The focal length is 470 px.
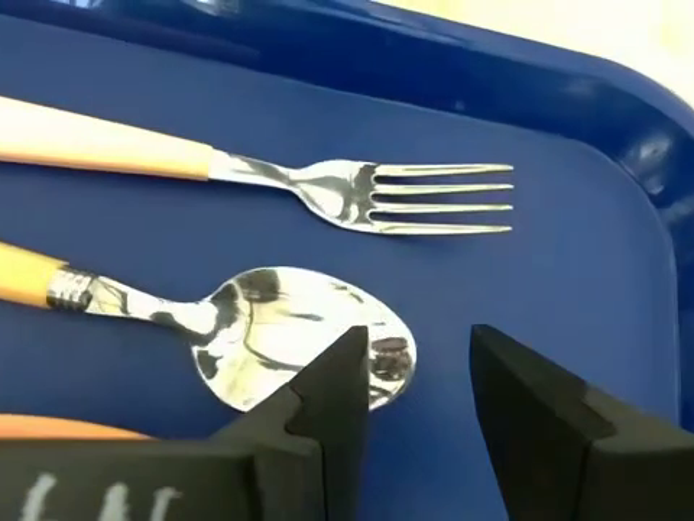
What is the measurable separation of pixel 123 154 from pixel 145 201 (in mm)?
15

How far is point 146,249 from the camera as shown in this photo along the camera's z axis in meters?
0.139

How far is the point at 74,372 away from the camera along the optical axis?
12.7 cm

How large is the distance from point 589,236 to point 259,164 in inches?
4.48

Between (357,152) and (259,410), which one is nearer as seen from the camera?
(259,410)

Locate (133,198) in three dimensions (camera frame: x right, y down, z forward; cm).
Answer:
(-6.3, -1.8, 14.2)

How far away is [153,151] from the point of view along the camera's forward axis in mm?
137

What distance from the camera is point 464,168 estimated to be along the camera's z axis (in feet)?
0.515

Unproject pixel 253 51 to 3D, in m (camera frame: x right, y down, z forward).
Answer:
(-0.030, -0.068, 0.154)

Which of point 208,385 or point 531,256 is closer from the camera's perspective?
point 208,385

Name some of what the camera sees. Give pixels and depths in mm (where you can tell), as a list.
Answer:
- fork [271,174]: 144 mm
- plate [9,429]

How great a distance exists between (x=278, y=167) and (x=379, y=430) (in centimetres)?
8.4

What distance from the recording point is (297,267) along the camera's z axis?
0.469ft

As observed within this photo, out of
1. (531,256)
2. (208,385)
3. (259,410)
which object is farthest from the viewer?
(531,256)

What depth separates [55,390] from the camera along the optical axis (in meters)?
0.126

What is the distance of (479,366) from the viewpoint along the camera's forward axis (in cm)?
9.6

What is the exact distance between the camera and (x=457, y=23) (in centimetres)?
14.9

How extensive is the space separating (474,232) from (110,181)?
113 millimetres
